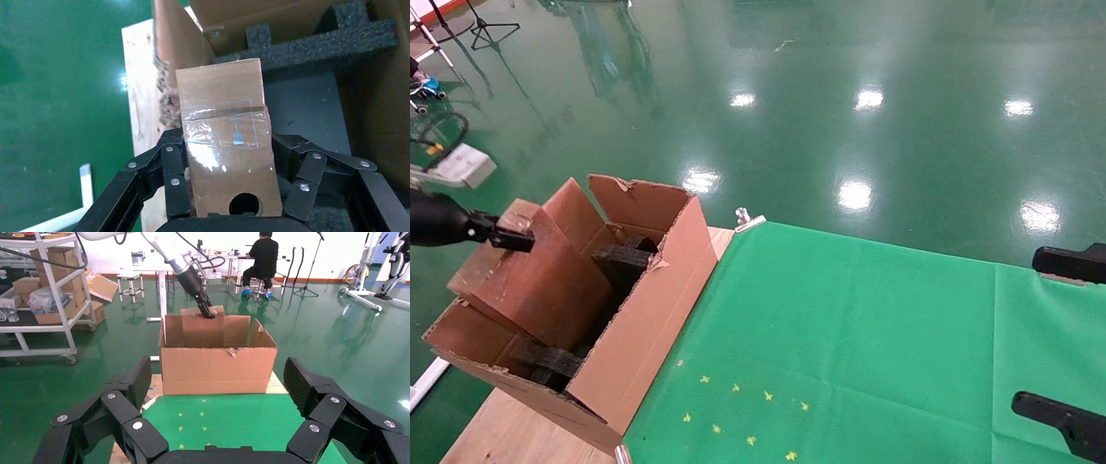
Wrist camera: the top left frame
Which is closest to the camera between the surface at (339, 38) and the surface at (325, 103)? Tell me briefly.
The surface at (339, 38).
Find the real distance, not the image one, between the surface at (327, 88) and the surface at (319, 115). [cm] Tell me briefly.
Straight line: 5.9 cm.
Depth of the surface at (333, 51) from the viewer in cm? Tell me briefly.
31.0 cm from the camera.
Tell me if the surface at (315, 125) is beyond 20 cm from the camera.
yep
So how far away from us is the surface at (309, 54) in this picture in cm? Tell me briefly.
Depth: 31.9 cm.
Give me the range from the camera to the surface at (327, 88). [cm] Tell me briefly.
Approximately 43.7 cm.
